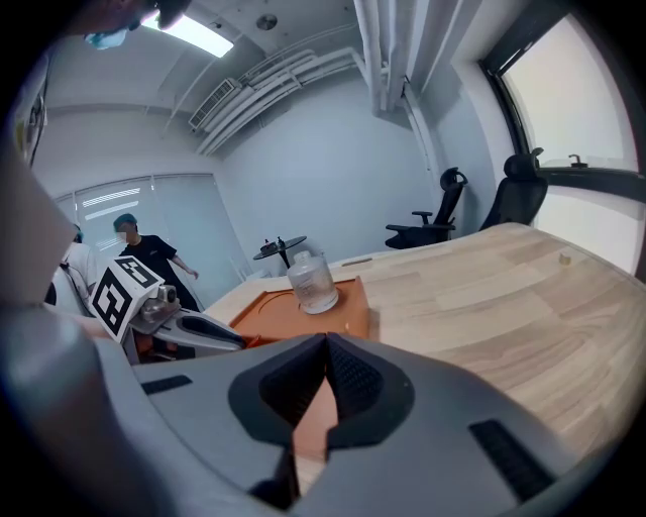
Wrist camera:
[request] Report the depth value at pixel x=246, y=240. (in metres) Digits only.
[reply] 2.496
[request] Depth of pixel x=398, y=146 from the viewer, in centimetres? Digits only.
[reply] 152.2
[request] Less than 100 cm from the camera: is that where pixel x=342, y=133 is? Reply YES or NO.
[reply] NO
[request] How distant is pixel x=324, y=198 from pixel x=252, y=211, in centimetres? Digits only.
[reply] 120.9
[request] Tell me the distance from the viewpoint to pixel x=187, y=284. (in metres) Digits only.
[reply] 1.603
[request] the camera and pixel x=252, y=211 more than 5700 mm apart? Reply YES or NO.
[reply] NO
